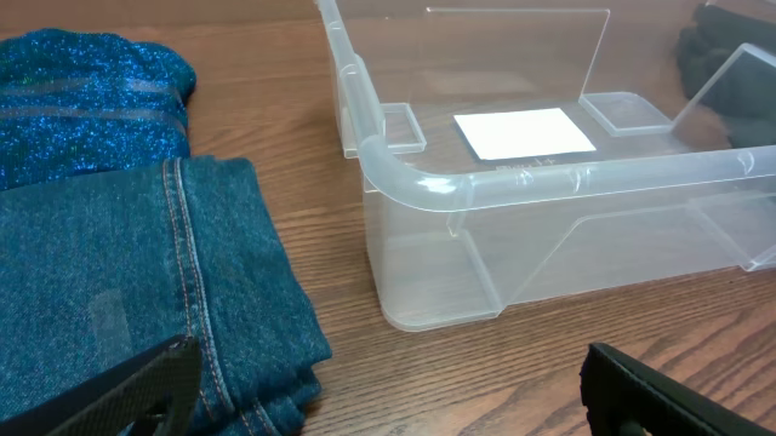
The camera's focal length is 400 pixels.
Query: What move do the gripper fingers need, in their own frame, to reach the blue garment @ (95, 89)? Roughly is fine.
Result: left: 239 mm, up: 28 mm and forward: 259 mm
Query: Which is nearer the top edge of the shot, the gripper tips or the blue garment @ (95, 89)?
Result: the blue garment @ (95, 89)
